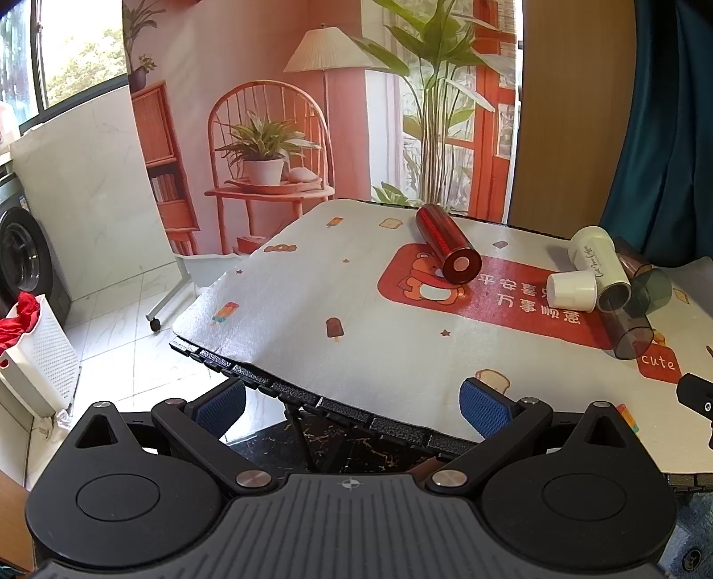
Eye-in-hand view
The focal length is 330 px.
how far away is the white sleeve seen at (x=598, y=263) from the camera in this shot 39.1 cm
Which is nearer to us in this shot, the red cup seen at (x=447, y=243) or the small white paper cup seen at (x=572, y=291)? the small white paper cup
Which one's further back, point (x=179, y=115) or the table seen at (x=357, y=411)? point (x=179, y=115)
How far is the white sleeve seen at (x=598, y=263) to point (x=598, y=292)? 5.3 cm
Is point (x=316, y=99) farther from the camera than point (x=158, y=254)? no
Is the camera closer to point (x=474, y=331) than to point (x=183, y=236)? yes
